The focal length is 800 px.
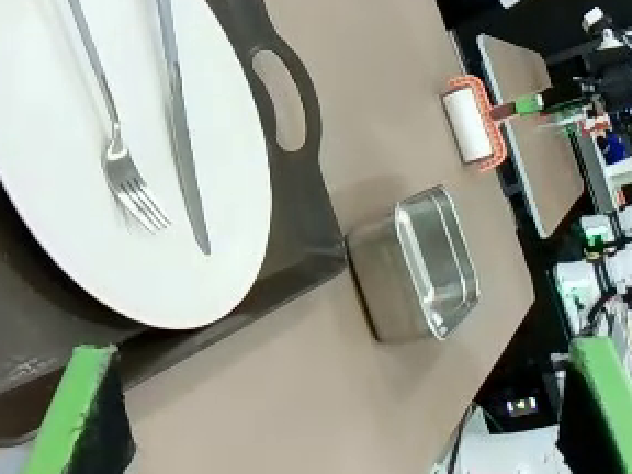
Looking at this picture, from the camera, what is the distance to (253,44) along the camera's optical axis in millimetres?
611

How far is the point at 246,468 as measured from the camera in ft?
1.57

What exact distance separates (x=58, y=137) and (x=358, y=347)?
13.65 inches

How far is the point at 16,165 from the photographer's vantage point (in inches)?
13.88

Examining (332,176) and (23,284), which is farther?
(332,176)

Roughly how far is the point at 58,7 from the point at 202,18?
0.14 meters

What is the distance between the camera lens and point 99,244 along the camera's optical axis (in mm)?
397

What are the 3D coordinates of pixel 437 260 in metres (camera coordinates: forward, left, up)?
(0.823, -0.126, -0.025)

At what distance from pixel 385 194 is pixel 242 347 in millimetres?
338

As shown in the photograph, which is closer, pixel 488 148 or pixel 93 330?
pixel 93 330

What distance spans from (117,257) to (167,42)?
154 mm

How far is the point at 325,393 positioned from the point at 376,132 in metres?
0.34

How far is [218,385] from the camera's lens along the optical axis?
1.570 feet

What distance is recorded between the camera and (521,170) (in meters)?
2.11

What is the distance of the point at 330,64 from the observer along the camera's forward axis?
776 millimetres

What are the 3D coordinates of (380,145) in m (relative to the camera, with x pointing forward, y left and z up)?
(0.838, -0.069, 0.096)

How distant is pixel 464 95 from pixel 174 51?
69.7 centimetres

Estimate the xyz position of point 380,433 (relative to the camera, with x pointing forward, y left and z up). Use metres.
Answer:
(0.651, -0.053, -0.164)

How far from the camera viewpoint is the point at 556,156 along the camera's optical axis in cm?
264.3

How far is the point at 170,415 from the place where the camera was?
17.04 inches

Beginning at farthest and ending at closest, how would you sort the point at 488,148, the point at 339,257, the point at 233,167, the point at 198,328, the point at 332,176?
the point at 488,148, the point at 332,176, the point at 339,257, the point at 233,167, the point at 198,328

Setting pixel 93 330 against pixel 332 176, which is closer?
pixel 93 330

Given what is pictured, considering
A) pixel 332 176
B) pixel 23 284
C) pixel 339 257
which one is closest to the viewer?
pixel 23 284
